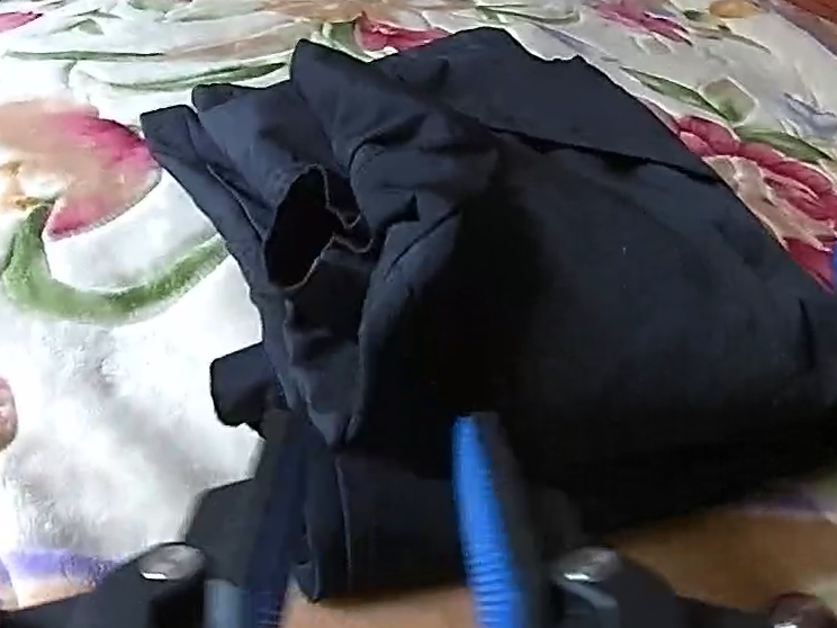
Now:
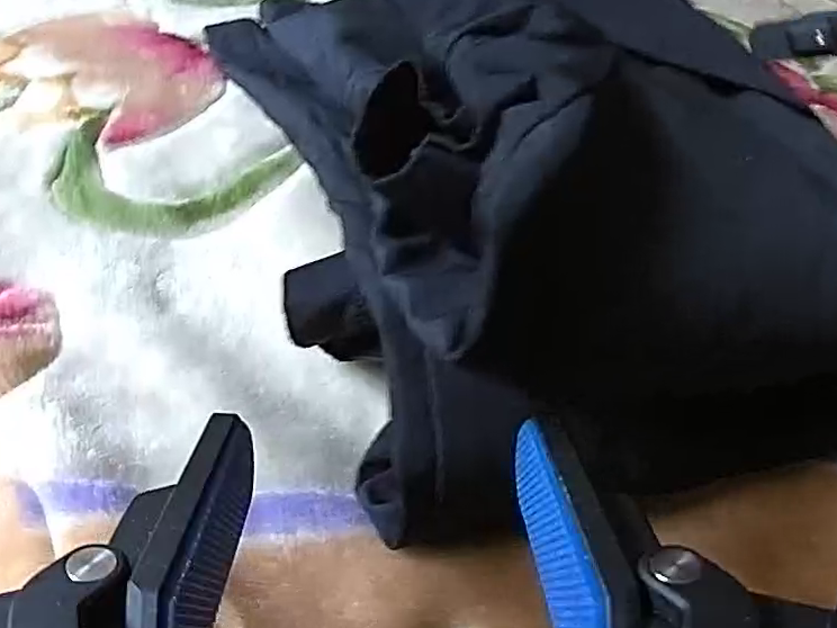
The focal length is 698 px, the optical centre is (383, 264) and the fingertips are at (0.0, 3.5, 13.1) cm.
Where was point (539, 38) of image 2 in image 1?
[427, 150]
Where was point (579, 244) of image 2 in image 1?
[453, 345]
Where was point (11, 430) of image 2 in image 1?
out of view
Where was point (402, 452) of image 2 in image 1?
[315, 519]
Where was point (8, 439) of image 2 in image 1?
out of view
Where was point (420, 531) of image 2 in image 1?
[334, 587]
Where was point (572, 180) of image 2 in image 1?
[437, 296]
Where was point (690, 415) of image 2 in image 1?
[578, 478]
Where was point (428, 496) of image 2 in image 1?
[339, 557]
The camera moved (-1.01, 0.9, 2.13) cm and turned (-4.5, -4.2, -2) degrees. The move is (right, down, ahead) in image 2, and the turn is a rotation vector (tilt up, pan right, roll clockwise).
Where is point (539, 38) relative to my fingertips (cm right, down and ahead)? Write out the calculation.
Same point in image 1: (427, 150)
Lens distortion: too large to triangulate
Estimated depth ≈ 14.9 cm
Right of the camera ≈ 3.5 cm
Down from the camera ≈ -5.1 cm
From the fingertips = (right, down, depth) - fingertips = (3.5, -5.1, 14.9) - (0.0, 3.5, 13.1) = (3.5, -8.6, 1.8) cm
Between the fingers? no
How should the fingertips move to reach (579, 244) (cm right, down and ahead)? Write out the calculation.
Same point in image 1: (453, 345)
Lens distortion: too large to triangulate
Estimated depth ≈ 12.8 cm
Right of the camera = (x - centre x) × depth / focal length = (579 - 383) × 12.8 / 698 = 3.6 cm
Down from the camera = (y - centre y) × depth / focal length = (244 - 264) × 12.8 / 698 = -0.4 cm
From the fingertips = (right, down, depth) - fingertips = (3.6, -0.4, 12.8) - (0.0, 3.5, 13.1) = (3.6, -3.9, -0.3) cm
Between the fingers? no
